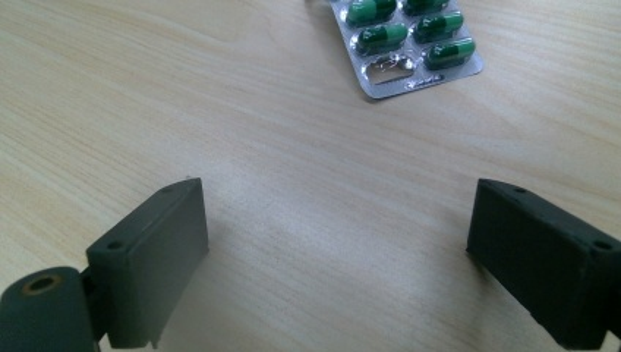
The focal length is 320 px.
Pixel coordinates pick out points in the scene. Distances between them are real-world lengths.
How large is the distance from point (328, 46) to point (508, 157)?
89 mm

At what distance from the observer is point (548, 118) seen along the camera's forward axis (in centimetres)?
12.7

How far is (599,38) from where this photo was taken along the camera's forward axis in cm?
14.9

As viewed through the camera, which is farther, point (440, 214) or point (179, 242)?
point (440, 214)

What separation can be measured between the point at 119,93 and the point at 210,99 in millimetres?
39

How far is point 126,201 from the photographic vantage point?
0.358ft

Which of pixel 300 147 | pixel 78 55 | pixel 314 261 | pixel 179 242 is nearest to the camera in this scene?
pixel 179 242

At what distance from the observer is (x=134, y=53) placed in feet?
0.473

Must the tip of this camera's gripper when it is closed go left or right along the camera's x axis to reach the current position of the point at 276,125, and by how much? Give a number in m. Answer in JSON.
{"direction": "left", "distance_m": 0.022}

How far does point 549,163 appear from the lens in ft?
0.382

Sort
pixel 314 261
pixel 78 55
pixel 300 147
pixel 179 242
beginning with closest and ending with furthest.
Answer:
pixel 179 242, pixel 314 261, pixel 300 147, pixel 78 55

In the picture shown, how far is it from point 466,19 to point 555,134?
7.1 cm

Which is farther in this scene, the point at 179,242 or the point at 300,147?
the point at 300,147

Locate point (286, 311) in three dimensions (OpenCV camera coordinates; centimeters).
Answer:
(-0.7, 4.0, 9.3)

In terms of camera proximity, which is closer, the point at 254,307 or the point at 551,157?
the point at 254,307

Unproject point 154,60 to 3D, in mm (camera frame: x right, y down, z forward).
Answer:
(-70, -51, 142)

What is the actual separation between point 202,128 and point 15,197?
6.8 cm

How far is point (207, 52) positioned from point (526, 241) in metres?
0.140

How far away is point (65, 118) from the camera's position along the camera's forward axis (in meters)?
0.127

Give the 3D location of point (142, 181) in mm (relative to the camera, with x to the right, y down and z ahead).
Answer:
(-60, 2, 113)

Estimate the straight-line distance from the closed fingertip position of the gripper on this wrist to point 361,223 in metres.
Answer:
0.014

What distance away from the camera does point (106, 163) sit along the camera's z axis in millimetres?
116

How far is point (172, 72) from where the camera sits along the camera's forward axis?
0.138m

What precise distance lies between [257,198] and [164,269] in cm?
4.5

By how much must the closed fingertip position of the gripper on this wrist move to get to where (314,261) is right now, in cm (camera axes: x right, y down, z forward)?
(-0.8, 2.0, -1.3)

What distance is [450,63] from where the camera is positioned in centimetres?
13.5

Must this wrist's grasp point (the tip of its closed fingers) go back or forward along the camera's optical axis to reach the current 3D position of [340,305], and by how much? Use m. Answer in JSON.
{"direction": "back", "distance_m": 0.019}
